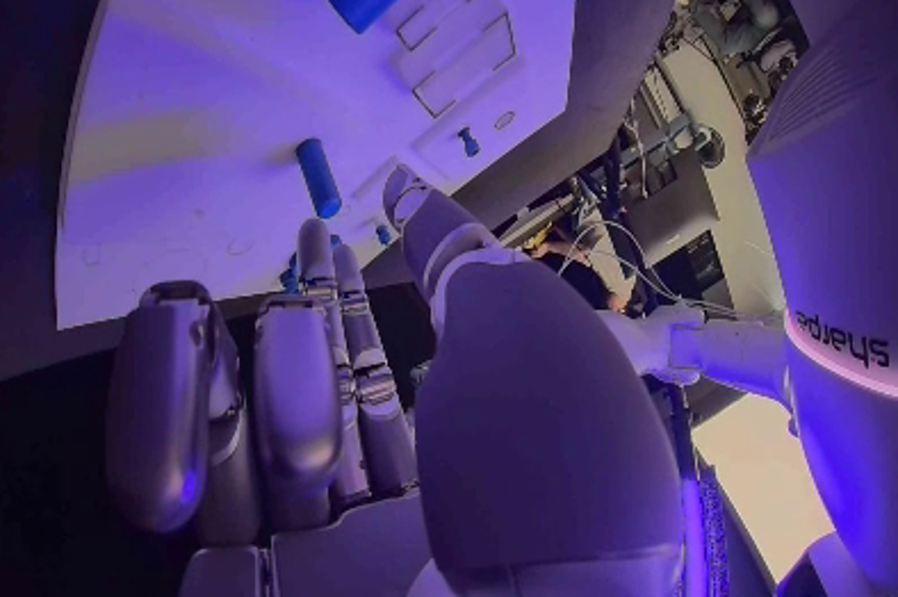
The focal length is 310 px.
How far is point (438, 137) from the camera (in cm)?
25.1
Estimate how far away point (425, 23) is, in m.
0.13
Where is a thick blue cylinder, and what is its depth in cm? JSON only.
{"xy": [311, 156], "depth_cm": 17.0}
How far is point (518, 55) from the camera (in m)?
0.20
